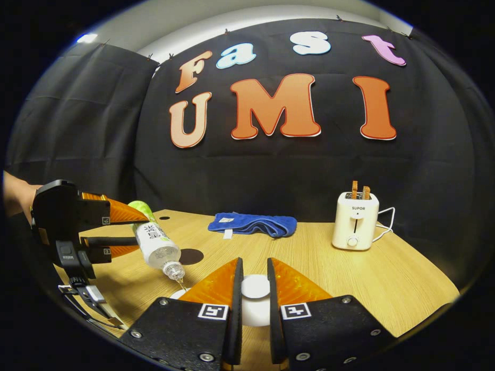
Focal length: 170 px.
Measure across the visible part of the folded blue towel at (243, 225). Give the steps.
Physical size ≈ 31.7 cm
Opposite edges: (208, 225), (297, 225)
Size in pixels = 297 - 208 = 89 px
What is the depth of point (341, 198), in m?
0.39
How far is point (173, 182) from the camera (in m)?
0.80
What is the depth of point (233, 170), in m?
0.66
